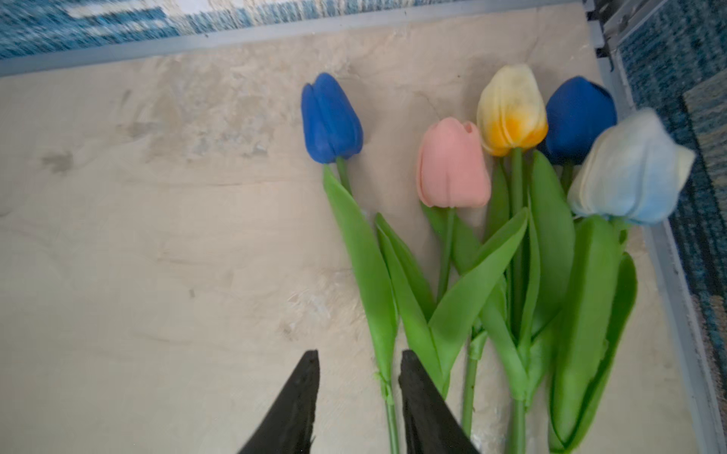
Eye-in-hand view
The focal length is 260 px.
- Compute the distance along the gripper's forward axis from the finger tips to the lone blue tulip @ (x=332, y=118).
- Counting only the direction the gripper points, the lone blue tulip @ (x=332, y=118) is ahead of the jaw tips by 8 centimeters.
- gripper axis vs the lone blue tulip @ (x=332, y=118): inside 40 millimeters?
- no
